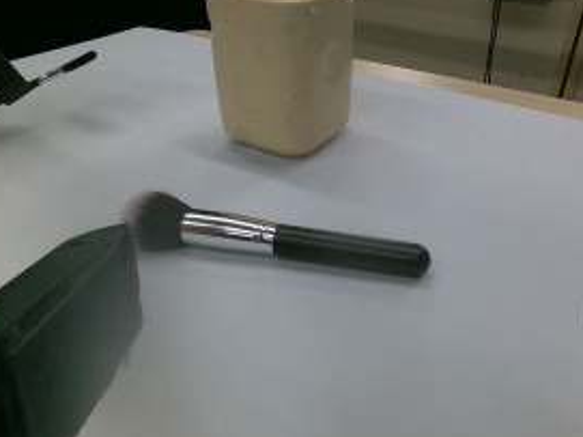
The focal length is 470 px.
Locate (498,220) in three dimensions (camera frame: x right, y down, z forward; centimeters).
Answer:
(12.4, 0.1, 27.3)

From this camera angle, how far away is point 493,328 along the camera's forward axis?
0.683ft

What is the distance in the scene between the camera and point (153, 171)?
1.107ft

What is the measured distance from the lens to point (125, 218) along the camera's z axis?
0.950 ft

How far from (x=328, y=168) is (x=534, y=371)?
188mm

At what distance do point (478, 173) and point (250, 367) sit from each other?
211 mm

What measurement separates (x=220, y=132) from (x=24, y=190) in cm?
14.5

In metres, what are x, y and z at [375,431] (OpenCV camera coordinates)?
(0.032, 0.079, 0.173)

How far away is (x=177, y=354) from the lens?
0.207m

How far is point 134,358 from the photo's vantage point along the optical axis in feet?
0.676

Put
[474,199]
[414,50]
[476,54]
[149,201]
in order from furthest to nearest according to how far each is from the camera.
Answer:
[414,50] > [476,54] > [474,199] > [149,201]

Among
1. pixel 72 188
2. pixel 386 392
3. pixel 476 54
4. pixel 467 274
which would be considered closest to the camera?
pixel 386 392

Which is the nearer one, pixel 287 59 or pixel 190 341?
pixel 190 341

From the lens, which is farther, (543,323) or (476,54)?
(476,54)

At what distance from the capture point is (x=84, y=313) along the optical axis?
0.070 meters

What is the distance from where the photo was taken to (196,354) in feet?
0.677

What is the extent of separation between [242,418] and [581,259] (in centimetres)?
19.3

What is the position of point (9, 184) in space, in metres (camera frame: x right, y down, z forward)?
(-0.192, -0.024, 0.330)

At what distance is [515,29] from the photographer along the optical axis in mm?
1316

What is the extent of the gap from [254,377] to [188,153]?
0.677ft

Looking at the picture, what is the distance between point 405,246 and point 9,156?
1.002ft

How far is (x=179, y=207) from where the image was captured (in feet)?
0.865

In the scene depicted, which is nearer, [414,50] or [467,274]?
[467,274]
